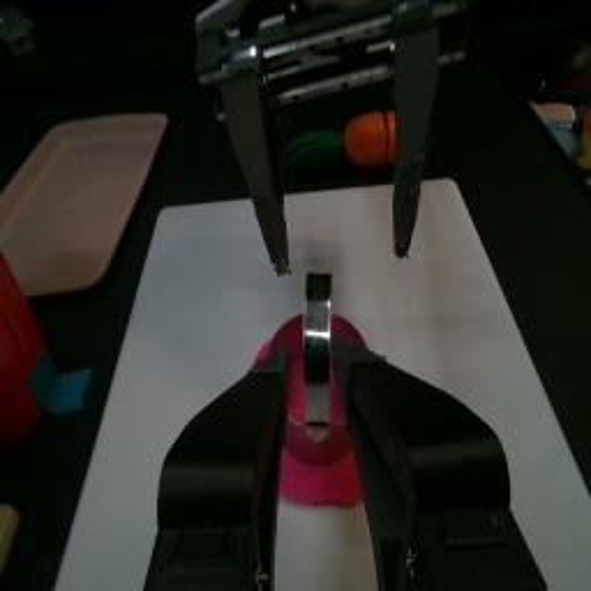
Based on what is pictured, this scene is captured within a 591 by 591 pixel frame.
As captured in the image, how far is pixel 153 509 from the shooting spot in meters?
0.189

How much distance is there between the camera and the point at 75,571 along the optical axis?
177 millimetres

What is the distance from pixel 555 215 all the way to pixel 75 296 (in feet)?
1.241

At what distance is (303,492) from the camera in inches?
7.21

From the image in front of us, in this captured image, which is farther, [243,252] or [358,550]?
[243,252]

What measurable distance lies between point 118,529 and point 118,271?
156 millimetres

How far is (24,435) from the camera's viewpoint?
0.714ft

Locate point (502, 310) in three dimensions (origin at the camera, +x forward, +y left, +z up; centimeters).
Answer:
(23.8, -13.7, -0.7)

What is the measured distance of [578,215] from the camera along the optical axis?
27.9 centimetres

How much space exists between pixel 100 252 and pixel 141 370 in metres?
0.112

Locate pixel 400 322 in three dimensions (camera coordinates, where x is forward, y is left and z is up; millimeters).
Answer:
(239, -70, -13)

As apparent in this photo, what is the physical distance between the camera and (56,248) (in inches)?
12.22

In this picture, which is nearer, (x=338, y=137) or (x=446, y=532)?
(x=446, y=532)

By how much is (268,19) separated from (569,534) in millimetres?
231

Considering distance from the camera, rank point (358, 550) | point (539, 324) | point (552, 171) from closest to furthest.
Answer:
point (358, 550)
point (539, 324)
point (552, 171)

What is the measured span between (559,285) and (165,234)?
0.301 meters

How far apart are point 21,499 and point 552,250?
364mm

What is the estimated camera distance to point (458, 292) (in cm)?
24.9

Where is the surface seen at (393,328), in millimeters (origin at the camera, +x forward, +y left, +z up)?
(237, -64, -16)

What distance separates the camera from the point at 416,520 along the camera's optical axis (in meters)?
0.071

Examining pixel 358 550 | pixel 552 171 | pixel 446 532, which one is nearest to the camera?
pixel 446 532

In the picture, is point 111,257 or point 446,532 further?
point 111,257

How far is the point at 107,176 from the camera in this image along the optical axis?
364 mm
